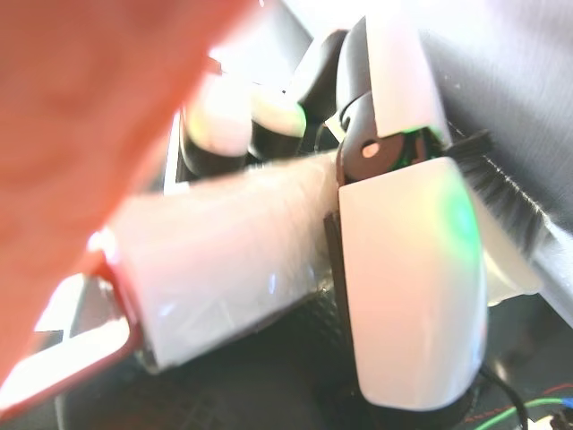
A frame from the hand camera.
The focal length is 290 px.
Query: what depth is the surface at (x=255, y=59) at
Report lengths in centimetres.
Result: 47.3 cm.
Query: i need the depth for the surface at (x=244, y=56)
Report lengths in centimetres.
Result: 47.3 cm.
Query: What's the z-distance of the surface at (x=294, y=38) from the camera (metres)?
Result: 0.465 m.
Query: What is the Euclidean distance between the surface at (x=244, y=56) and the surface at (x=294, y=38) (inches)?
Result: 3.4 in.
